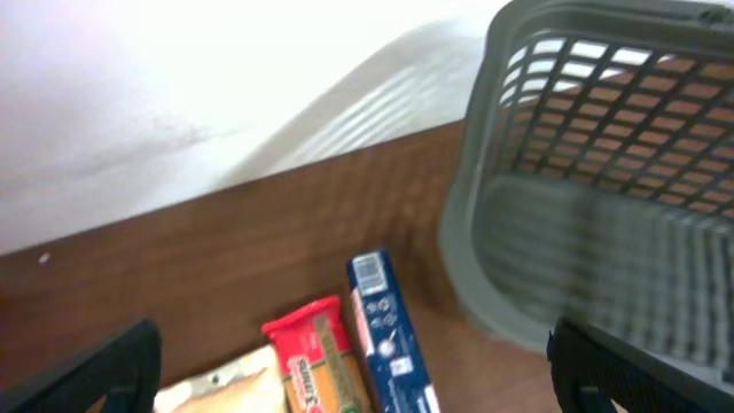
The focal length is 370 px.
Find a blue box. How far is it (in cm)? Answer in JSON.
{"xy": [388, 339], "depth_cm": 40.2}
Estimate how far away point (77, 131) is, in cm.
41.4
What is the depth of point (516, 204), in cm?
50.8
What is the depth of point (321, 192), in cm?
57.1
